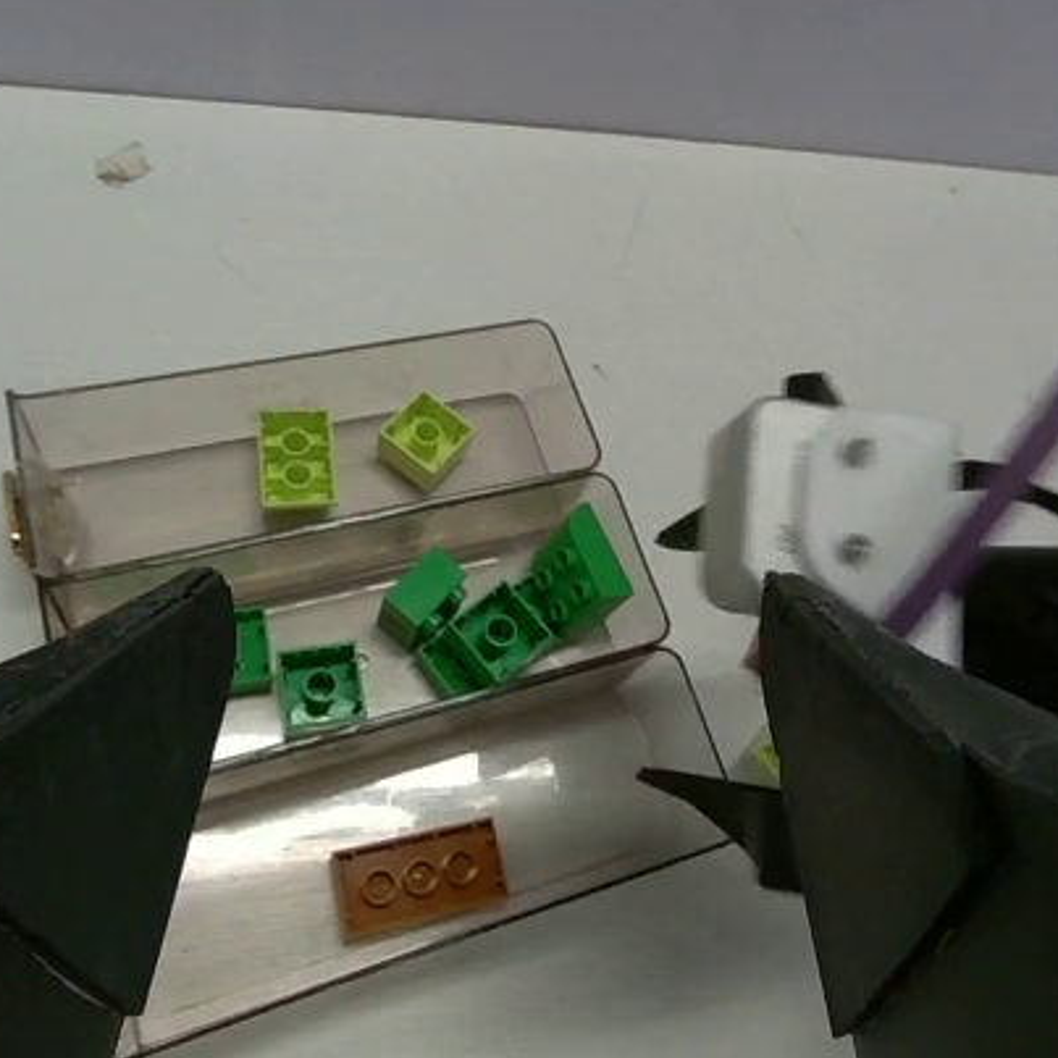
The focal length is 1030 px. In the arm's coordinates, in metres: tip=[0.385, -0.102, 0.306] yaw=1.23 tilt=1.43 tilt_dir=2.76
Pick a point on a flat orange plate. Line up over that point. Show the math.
Flat orange plate: at (416, 878)
Where the gripper would land: (326, 904)
Offset right in the image ≈ 0.033 m
Offset up in the image ≈ 0.009 m
Image right, in the arm's axes = (cos(yaw), sin(yaw)) = (cos(1.23), sin(1.23)) = (0.334, 0.942)
Image up, in the arm's axes = (-sin(yaw), cos(yaw)) = (-0.942, 0.334)
Move = offset right * image right + offset up * image up = 0.033 * (0.334, 0.942) + 0.009 * (-0.942, 0.334) = (0.003, 0.034) m
Goal = tip + move = (0.385, -0.102) + (0.003, 0.034) = (0.388, -0.068) m
Length of the move = sqrt(0.003^2 + 0.034^2) = 0.034 m
Lined up already (within 0.02 m)? 0.034 >= 0.02, so no
